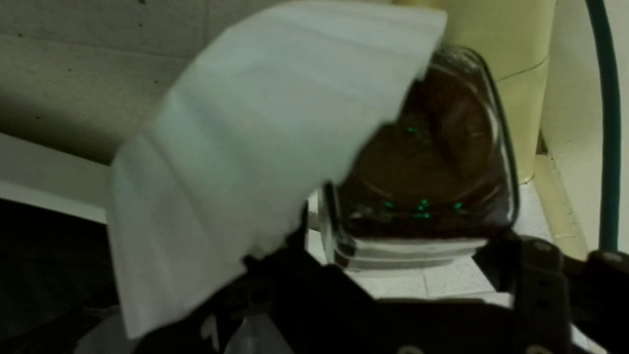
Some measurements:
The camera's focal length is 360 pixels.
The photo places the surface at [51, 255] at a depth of 0.167 m.
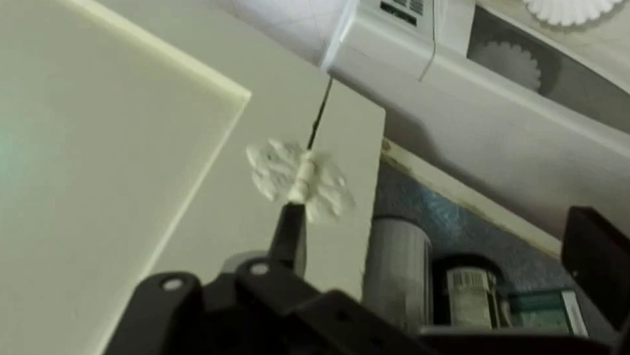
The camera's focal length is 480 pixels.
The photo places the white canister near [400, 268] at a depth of 0.363 m.
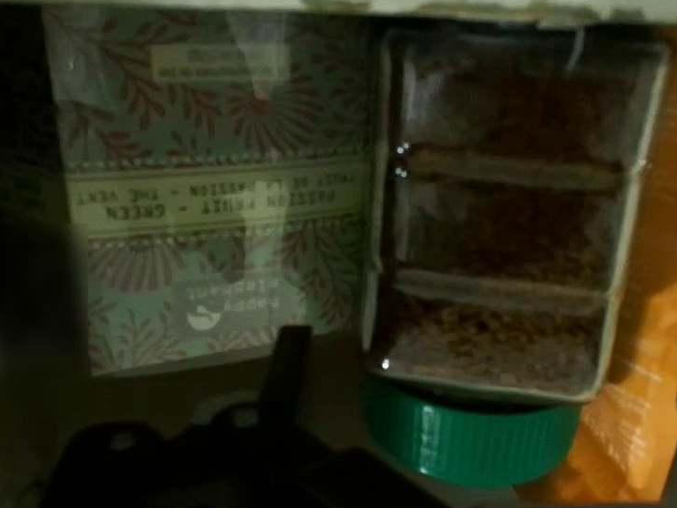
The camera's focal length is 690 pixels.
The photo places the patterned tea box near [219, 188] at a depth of 0.166 m.
